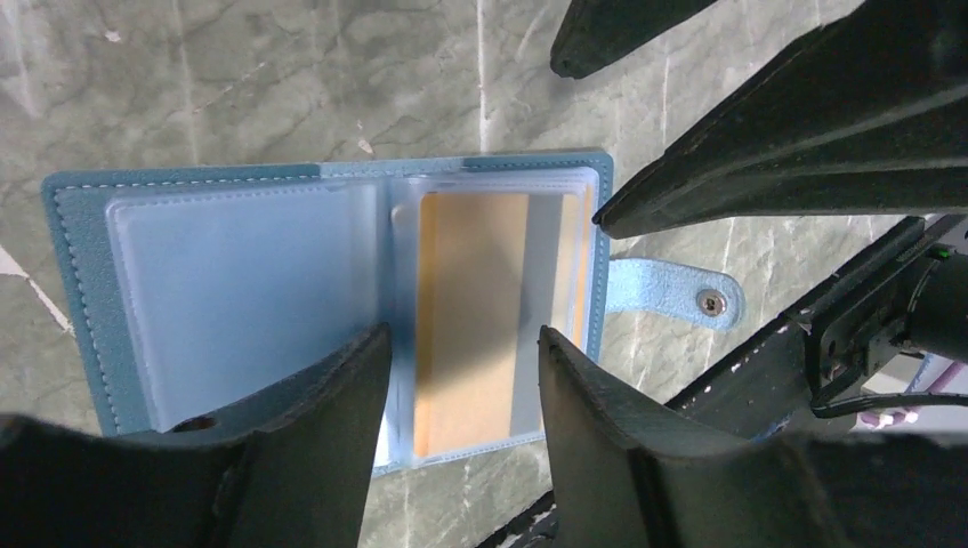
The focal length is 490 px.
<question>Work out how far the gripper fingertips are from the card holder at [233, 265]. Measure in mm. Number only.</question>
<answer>66</answer>
